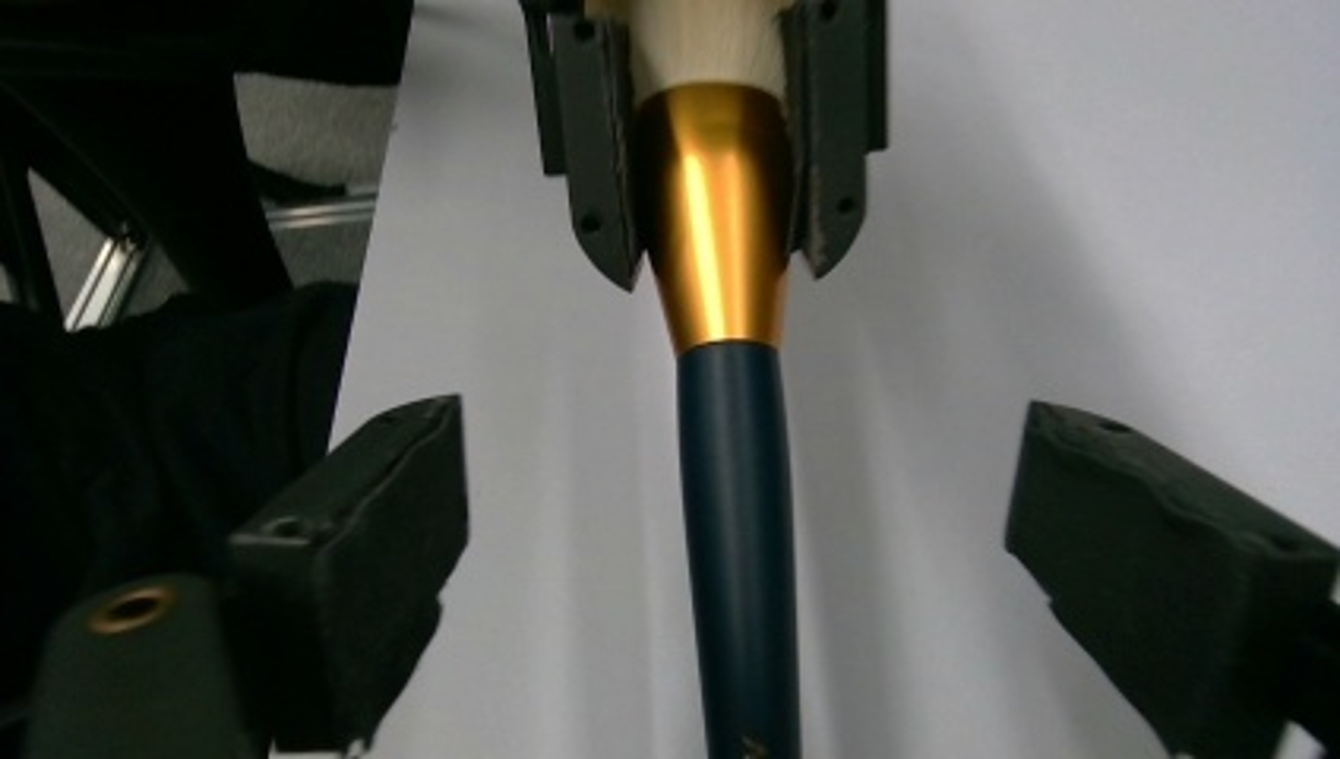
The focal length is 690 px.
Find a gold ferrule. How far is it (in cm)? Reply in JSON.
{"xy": [712, 147], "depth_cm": 10.8}
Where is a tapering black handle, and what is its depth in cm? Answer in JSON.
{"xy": [731, 412], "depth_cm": 9.9}
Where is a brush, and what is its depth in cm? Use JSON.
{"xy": [706, 42], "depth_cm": 11.1}
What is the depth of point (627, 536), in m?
0.177
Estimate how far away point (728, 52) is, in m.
0.111
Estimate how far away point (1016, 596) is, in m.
0.161
